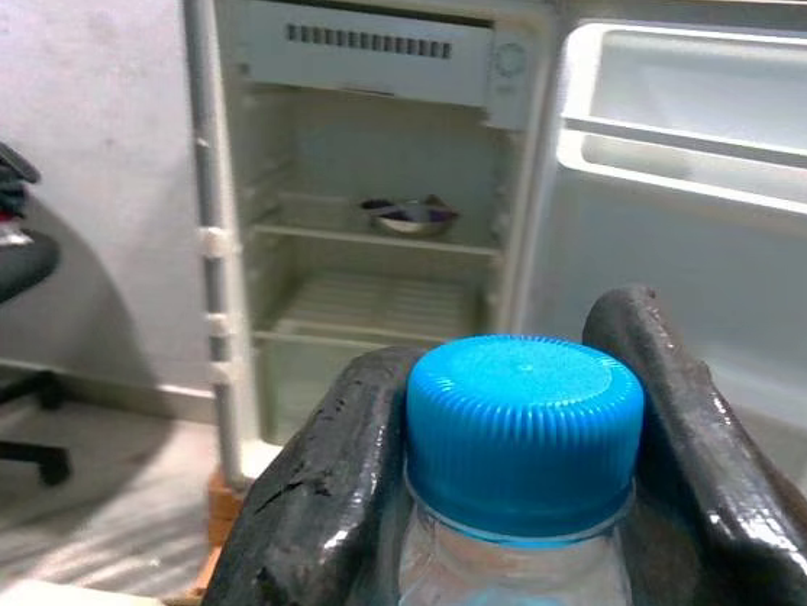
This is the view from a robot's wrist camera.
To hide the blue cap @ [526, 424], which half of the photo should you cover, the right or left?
right
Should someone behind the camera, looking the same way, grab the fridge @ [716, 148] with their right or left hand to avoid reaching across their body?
right
